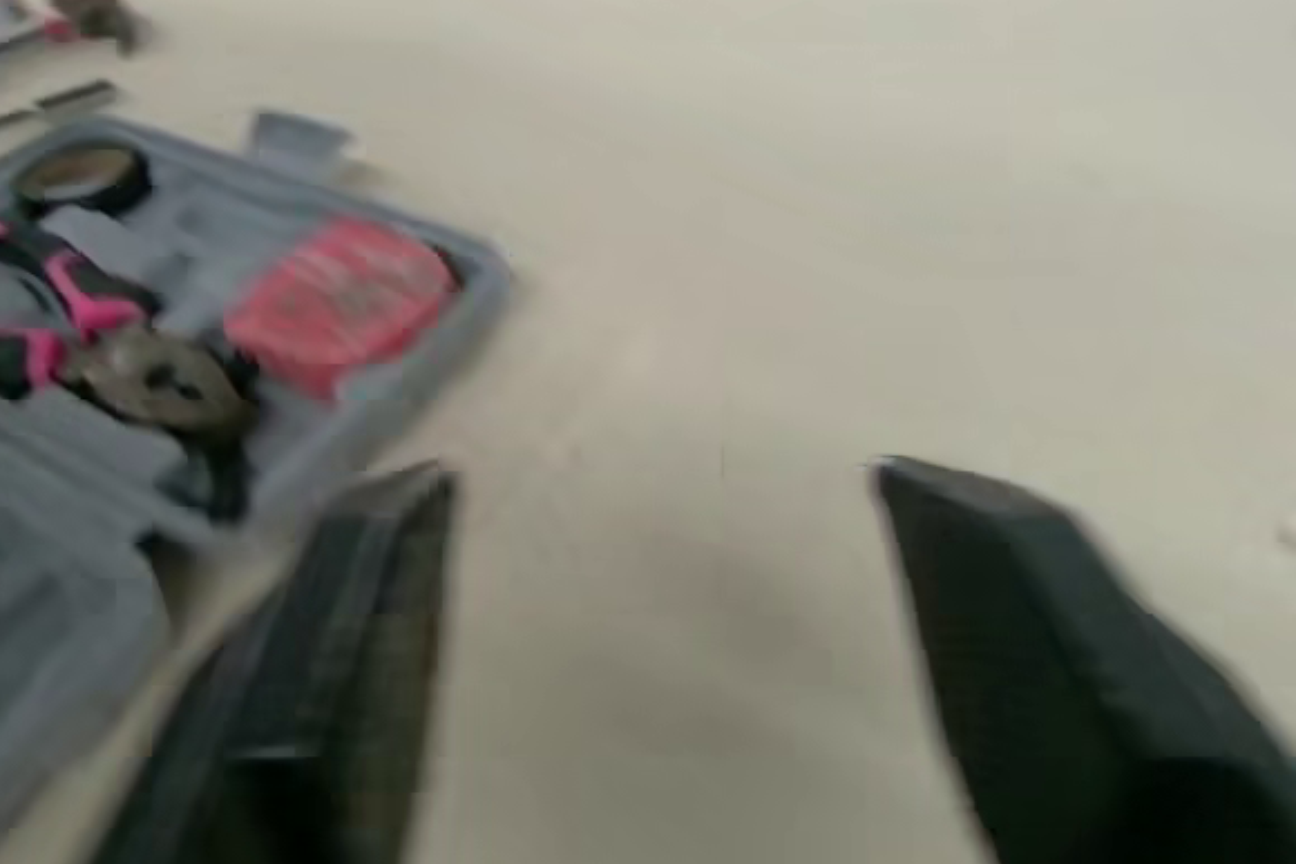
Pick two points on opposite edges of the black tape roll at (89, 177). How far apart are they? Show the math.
Physical size ~ 4.8 cm
Edges: (11, 182), (147, 175)
Size in pixels = sqrt((147 - 11)**2 + (182 - 175)**2) = 136 px
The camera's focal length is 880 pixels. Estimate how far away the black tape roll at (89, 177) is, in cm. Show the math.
Depth = focal length * physical size / size in pixels = 880 * 4.8 / 136 = 31.1 cm
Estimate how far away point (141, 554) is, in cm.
20.3
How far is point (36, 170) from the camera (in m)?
0.313
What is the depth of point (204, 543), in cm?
20.4
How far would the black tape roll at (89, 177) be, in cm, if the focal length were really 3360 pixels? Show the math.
Depth = focal length * physical size / size in pixels = 3360 * 4.8 / 136 = 118.6 cm
